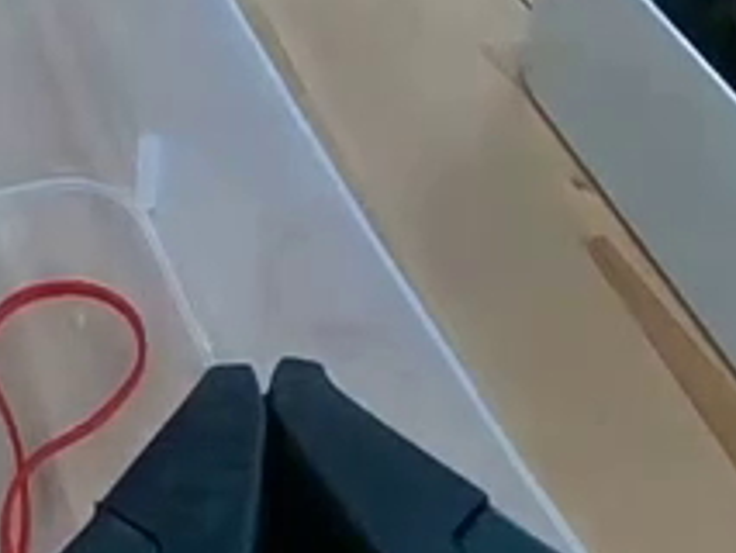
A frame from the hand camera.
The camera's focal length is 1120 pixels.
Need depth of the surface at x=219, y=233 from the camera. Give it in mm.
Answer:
258
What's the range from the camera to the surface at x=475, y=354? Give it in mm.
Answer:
258
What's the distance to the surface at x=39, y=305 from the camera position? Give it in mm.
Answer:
245
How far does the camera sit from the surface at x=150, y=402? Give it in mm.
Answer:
235
